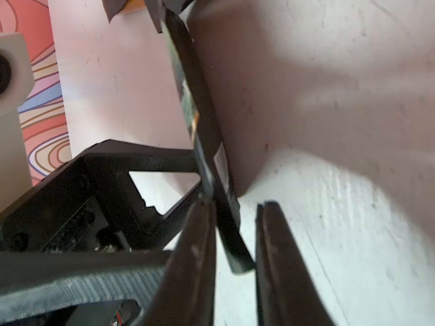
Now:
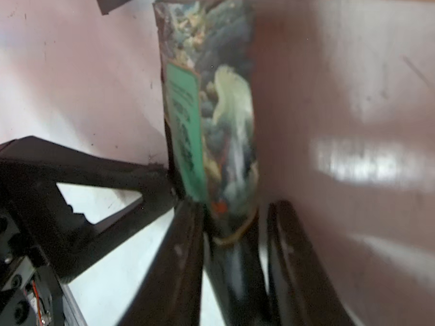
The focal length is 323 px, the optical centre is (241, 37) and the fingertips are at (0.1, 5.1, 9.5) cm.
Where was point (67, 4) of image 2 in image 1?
[130, 36]
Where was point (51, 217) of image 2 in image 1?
[129, 203]
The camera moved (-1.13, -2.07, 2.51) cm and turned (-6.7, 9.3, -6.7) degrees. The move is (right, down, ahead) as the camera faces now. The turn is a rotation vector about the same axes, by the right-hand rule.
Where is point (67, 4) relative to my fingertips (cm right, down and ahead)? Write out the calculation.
Same point in image 1: (130, 36)
Lens distortion: small
Corrected for the turn = (130, 36) rotated by (6.7, -9.3, 6.7) degrees = (69, -21)
Disparity in y = -21 − 4 = -25 px
Pixels from centre = -21 − 37 = -58 px
Depth = (focal length × move down − pixels from centre × move ahead) ÷ disparity = (323 × (-2.07) − (-58) × 2.51) ÷ (-25) = (-668.61 − (-145.58)) ÷ (-25) = -523.03 ÷ (-25) = 20.9 cm
Right of the camera = (x − centre x) × depth ÷ focal length = (67 − 241) × 20.9 ÷ 323 = -11.3 cm
Down from the camera = (y − centre y) × depth ÷ focal length = (4 − 37) × 20.9 ÷ 323 = -2.1 cm
From the fingertips = (right, down, depth) − fingertips = (-11.3, -2.1, 20.9) − (0.1, 5.1, 9.5) = (-11.4, -7.2, 11.4) cm
Would the fingertips close on that exact spot? no
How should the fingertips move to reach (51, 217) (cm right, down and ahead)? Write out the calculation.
Same point in image 1: (129, 203)
Lens distortion: small
Corrected for the turn = (129, 203) rotated by (6.7, -9.3, 6.7) degrees = (56, 151)
Disparity in y = 151 − 217 = -66 px
Pixels from centre = 151 − 37 = 114 px
Depth = (focal length × move down − pixels from centre × move ahead) ÷ disparity = (323 × (-2.07) − 114 × 2.51) ÷ (-66) = (-668.61 − 286.14) ÷ (-66) = -954.75 ÷ (-66) = 14.5 cm
Right of the camera ≈ -8.5 cm
Down from the camera ≈ 7.5 cm
From the fingertips = (right, down, depth) − fingertips = (-8.5, 7.5, 14.5) − (0.1, 5.1, 9.5) = (-8.6, 2.4, 5.0) cm
Would the fingertips close on that exact spot? no
